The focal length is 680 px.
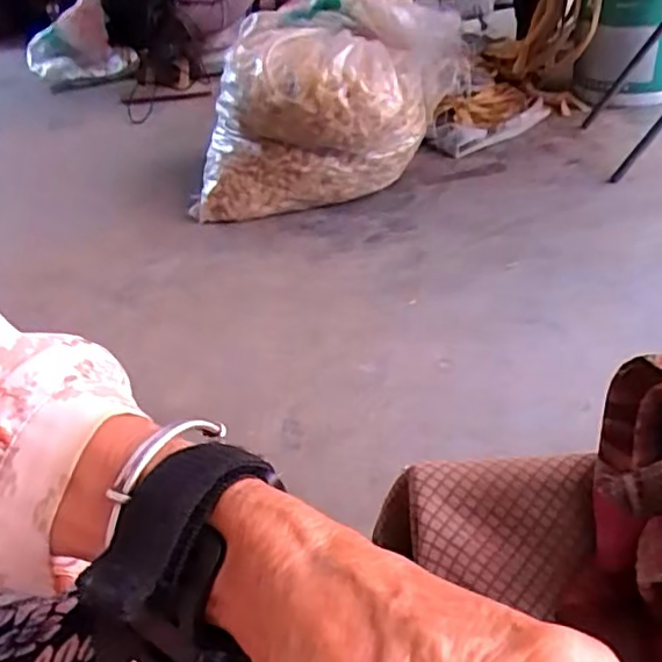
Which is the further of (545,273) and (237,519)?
(545,273)

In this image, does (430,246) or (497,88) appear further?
(497,88)

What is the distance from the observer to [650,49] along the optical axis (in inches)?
55.00

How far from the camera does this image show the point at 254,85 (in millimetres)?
1374

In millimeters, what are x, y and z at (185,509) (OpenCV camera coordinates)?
(-39, 48, 183)

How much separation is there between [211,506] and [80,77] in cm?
272.9

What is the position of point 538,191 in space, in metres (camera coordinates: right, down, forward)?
(0.414, -0.280, 1.353)

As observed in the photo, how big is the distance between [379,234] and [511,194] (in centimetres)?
28.4

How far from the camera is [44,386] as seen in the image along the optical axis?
0.768ft

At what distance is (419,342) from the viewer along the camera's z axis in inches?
41.00

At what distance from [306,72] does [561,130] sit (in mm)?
645

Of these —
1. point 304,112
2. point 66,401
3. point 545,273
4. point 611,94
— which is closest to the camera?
point 66,401

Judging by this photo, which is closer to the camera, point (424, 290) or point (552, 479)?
point (552, 479)

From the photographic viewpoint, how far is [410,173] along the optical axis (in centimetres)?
144.7

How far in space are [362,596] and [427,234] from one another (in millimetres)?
1160

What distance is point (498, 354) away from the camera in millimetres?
992

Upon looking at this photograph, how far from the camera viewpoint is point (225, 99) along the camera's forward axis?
1.472m

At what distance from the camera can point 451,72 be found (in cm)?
136.4

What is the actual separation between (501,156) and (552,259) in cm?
41.4

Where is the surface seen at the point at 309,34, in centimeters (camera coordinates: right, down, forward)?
(-4.4, -61.8, 141.8)

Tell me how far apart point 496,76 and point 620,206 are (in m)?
0.701

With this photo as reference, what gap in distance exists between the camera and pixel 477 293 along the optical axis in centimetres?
110.6

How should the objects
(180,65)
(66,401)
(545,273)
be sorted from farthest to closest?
(180,65), (545,273), (66,401)
